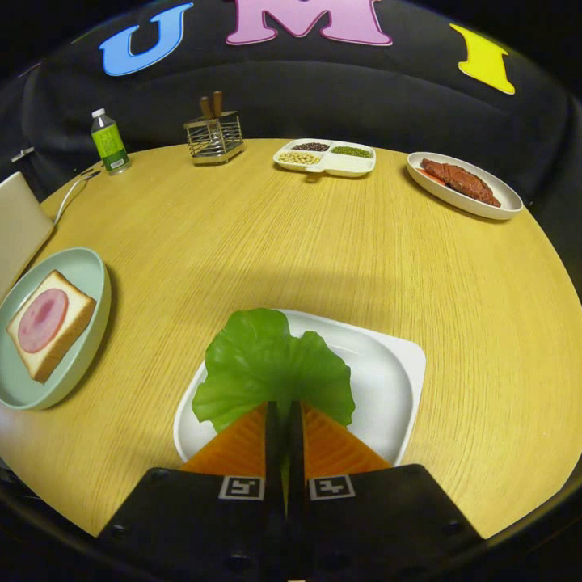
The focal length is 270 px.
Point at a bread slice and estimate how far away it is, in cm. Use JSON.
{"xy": [84, 304], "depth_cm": 19.3}
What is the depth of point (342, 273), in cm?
23.1
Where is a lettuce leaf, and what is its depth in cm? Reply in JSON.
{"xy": [267, 364], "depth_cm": 15.8}
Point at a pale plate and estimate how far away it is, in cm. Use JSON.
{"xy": [382, 358], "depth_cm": 17.3}
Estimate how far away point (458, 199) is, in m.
0.271
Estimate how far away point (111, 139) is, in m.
0.377
